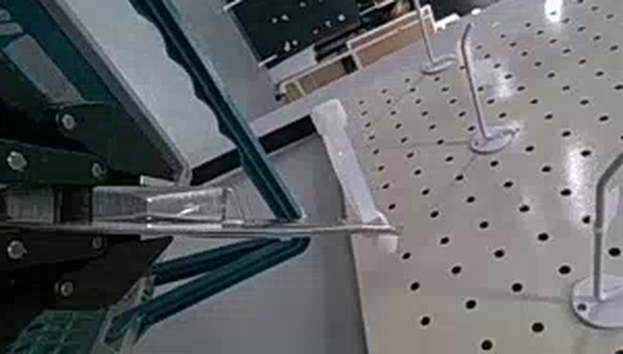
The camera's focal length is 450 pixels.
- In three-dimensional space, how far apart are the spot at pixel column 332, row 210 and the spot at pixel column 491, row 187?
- approximately 17.0 cm
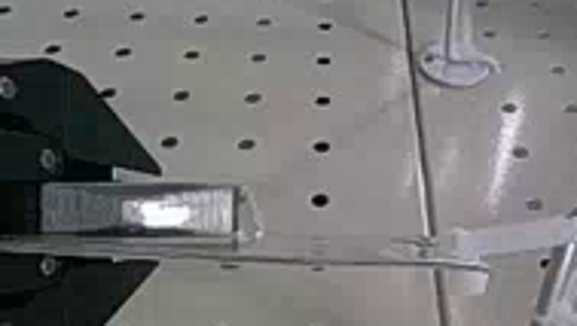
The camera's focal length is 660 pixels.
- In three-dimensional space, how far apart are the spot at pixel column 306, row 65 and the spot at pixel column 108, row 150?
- approximately 18.1 cm
